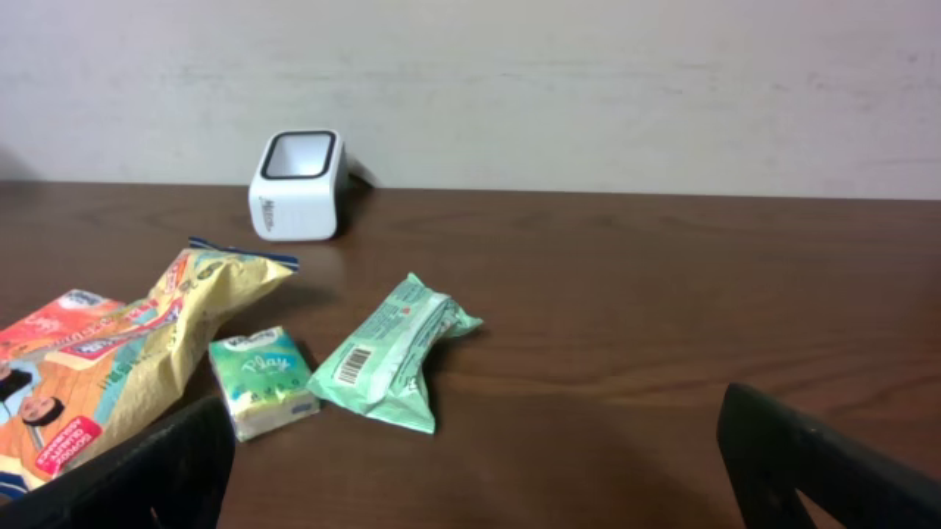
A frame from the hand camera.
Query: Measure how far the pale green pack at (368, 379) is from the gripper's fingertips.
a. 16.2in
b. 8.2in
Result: b. 8.2in
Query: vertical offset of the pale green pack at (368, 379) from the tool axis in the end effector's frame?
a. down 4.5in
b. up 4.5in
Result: a. down 4.5in
